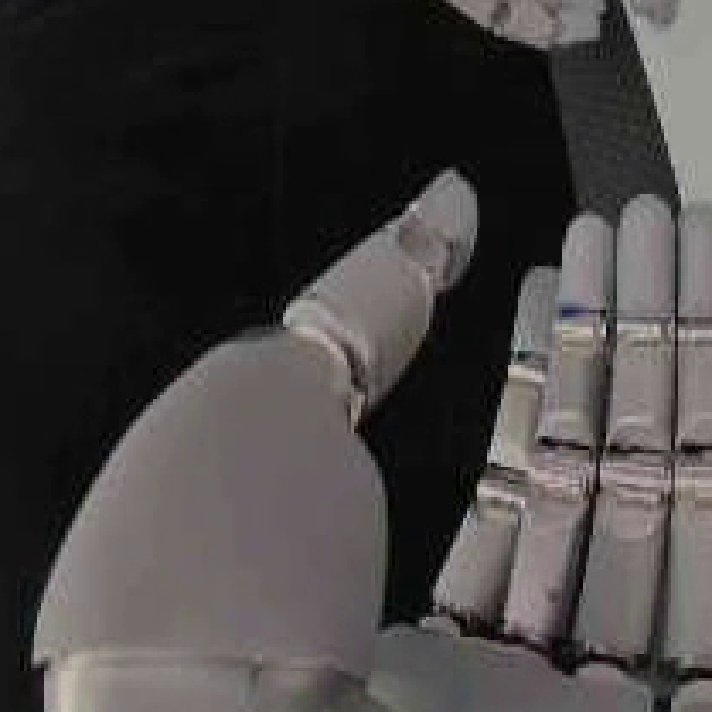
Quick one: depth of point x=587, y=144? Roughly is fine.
34cm
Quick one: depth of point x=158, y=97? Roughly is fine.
93cm
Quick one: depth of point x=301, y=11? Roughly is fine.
85cm
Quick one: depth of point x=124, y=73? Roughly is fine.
98cm
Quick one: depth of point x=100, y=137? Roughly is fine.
94cm
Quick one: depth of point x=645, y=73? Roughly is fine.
23cm
